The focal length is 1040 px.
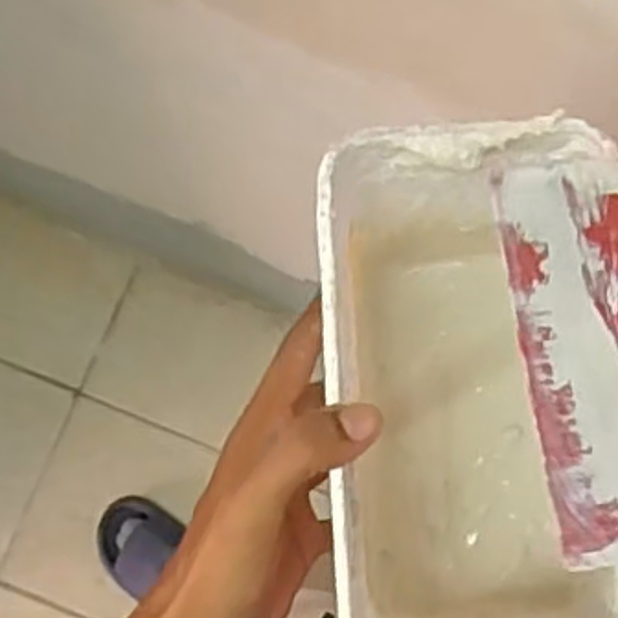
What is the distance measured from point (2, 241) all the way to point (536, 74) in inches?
47.78

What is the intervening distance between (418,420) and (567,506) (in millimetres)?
212

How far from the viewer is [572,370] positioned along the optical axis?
0.304 metres

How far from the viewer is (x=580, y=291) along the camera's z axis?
1.024 ft

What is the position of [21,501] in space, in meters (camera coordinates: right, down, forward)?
(-0.423, 0.288, 1.592)

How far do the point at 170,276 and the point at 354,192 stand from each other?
1.228 m

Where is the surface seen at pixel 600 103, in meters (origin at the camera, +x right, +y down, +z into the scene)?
(0.168, -0.117, 0.602)

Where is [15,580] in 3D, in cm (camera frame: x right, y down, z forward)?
(-42.4, 39.8, 154.9)

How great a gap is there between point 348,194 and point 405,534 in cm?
16.5

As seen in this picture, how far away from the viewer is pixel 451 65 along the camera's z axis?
67.1 cm

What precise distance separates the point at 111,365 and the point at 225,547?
1.277m

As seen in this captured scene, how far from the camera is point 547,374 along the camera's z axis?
30.5cm

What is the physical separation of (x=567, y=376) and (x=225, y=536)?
0.142 m

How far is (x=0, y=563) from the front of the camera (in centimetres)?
155.9

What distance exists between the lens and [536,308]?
312mm

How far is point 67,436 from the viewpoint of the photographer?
1610 mm

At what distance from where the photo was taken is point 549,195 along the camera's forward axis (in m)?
0.325

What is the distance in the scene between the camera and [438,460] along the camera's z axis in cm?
49.9
